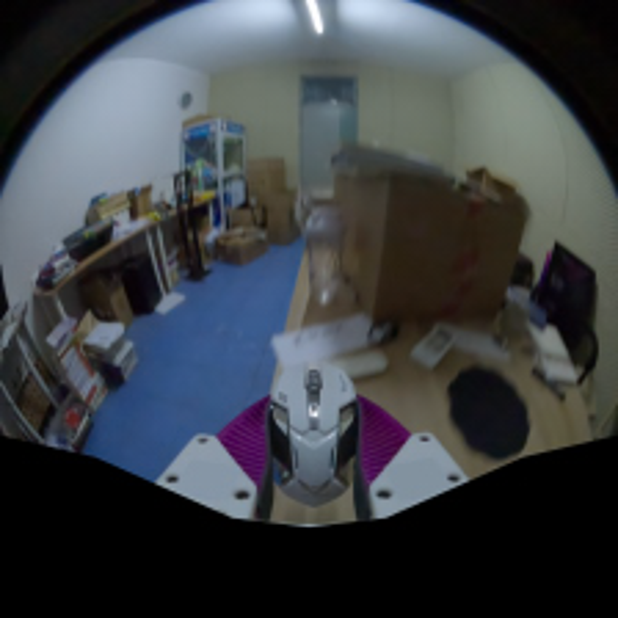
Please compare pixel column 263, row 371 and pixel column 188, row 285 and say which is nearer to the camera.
Pixel column 263, row 371
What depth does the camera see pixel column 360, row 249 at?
55.9 centimetres
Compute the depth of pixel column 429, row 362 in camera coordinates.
40.1 centimetres
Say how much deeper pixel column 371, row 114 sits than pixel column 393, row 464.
253.8 centimetres
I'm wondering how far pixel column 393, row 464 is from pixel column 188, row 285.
255.0 centimetres
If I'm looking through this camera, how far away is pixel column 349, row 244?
65.1 centimetres
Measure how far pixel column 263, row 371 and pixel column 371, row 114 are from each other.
368.4 centimetres
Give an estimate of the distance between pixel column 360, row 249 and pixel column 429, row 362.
30.5 centimetres
